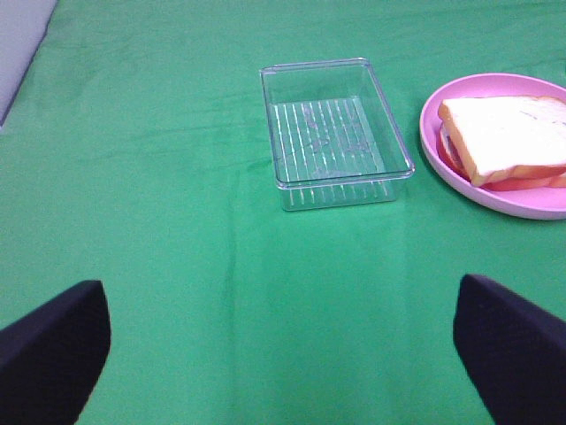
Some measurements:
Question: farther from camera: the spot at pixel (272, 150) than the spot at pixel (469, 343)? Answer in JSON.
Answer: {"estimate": true}

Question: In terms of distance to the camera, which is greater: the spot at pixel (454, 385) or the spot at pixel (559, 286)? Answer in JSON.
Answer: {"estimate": "spot at pixel (559, 286)"}

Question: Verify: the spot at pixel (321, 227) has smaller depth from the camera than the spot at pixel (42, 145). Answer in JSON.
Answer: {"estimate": true}

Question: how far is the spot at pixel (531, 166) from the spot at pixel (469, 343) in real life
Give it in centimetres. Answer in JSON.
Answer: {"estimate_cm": 38.3}

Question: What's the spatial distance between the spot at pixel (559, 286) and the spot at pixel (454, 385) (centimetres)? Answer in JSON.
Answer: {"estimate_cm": 14.1}

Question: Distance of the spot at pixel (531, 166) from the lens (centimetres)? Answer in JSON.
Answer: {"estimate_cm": 43.6}

